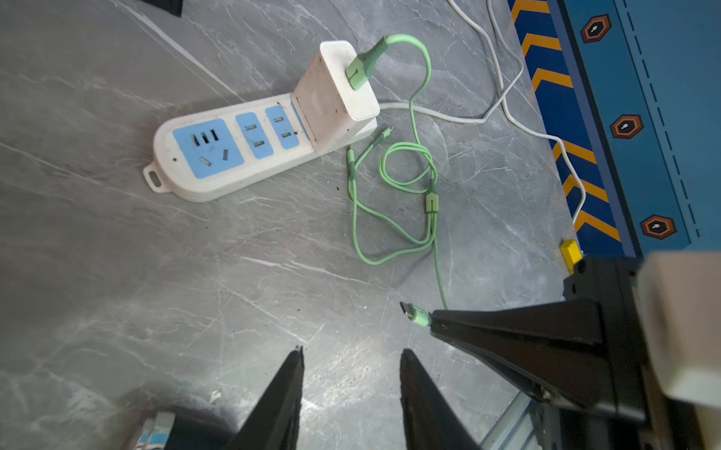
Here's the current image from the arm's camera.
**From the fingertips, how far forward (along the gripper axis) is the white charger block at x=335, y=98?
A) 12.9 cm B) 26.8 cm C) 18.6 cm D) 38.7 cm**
A) 12.9 cm

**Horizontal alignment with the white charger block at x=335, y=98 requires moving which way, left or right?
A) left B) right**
A) left

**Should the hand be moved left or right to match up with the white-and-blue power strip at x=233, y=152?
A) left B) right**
A) left

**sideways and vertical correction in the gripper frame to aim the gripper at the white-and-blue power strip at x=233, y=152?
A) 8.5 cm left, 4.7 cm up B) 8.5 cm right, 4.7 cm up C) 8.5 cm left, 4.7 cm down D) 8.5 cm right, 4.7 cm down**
A) 8.5 cm left, 4.7 cm up

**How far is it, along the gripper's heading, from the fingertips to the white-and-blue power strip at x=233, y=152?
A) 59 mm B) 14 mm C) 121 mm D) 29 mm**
C) 121 mm

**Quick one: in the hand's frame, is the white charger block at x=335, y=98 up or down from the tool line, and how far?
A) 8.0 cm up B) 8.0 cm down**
A) 8.0 cm up

